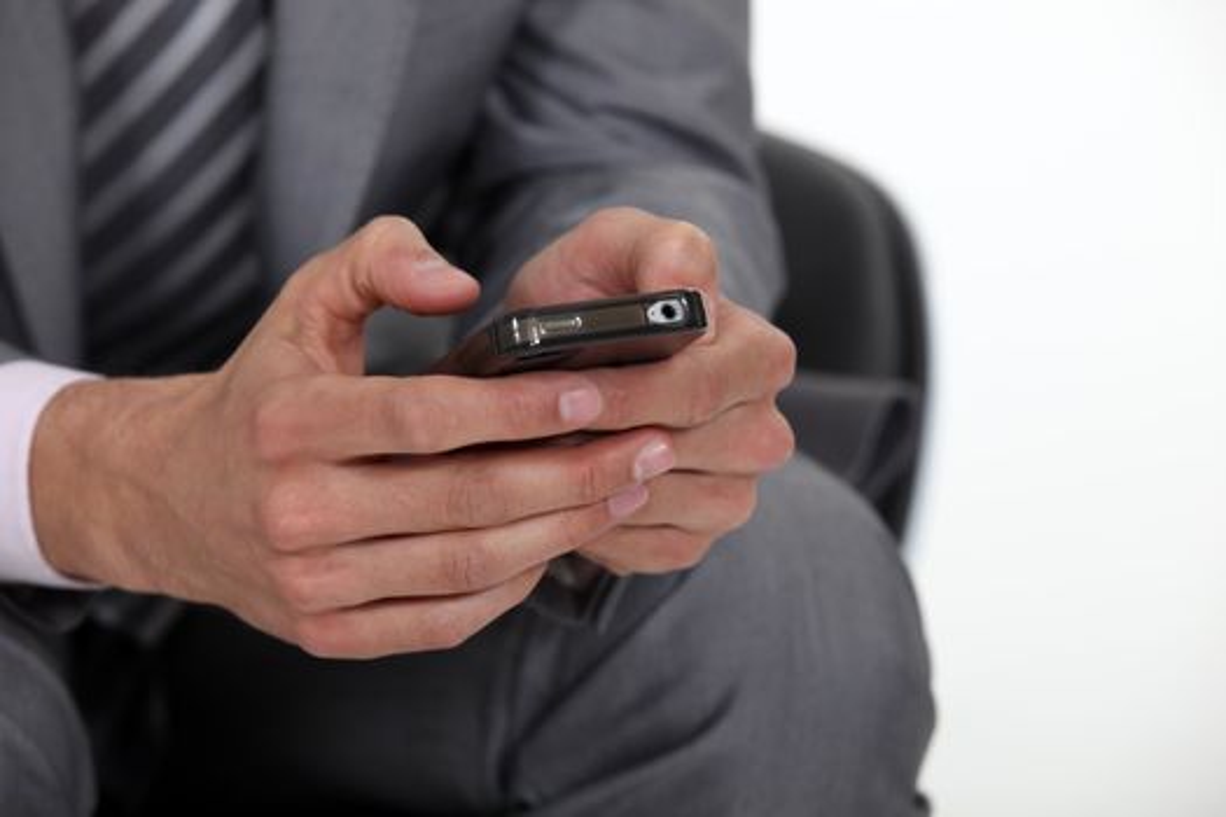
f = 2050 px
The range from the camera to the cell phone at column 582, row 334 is 49.4 centimetres.
